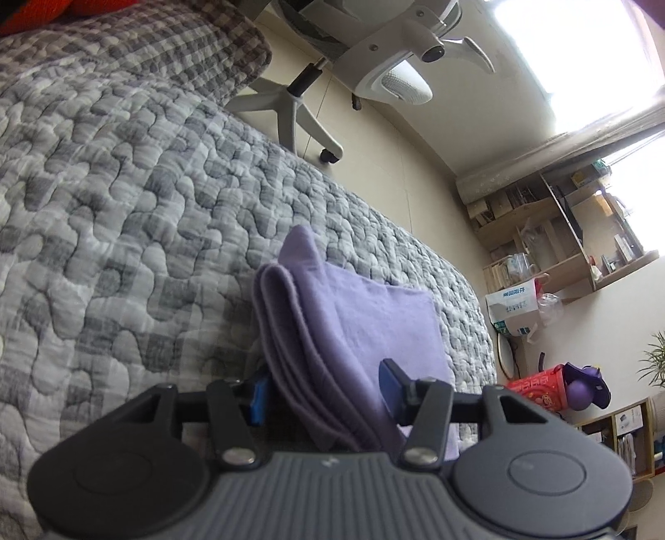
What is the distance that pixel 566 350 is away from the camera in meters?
1.516

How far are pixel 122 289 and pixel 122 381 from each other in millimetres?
44

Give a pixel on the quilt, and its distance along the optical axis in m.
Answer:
[125,215], 0.132 m

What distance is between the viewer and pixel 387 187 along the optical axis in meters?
1.376

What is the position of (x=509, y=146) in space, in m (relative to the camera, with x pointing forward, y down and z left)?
(1.822, -1.084, -1.320)

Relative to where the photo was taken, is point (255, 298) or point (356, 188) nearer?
point (255, 298)

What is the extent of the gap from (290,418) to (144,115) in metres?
0.208

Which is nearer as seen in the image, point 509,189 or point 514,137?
point 514,137

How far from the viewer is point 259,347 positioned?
0.166 metres

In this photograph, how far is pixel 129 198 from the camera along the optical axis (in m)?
0.135

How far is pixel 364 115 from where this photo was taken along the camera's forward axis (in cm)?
159.5

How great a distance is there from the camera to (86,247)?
0.113m

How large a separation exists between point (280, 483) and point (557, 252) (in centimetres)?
235.4

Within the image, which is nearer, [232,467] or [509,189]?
[232,467]

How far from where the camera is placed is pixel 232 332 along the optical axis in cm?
15.9

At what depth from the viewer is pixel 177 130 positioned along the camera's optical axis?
168mm

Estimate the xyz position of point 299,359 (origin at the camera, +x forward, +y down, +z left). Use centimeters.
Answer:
(12.9, 2.8, 1.3)

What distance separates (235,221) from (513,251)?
2393 mm
